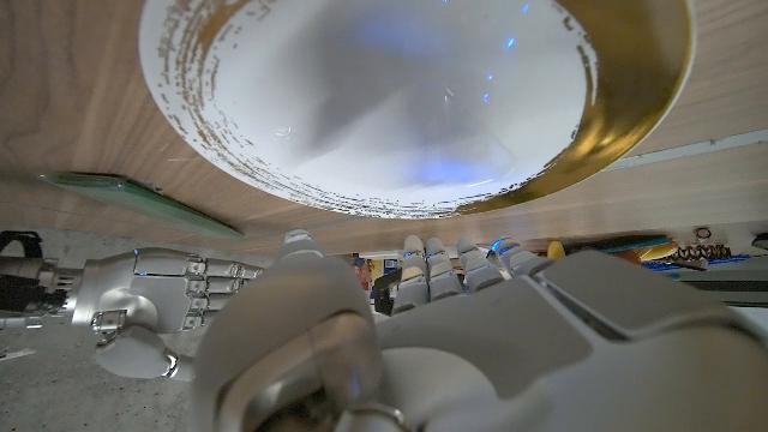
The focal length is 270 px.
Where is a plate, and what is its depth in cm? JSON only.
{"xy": [399, 108], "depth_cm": 14.3}
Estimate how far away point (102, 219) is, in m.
0.44
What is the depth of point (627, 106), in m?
0.12
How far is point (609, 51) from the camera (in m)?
0.10
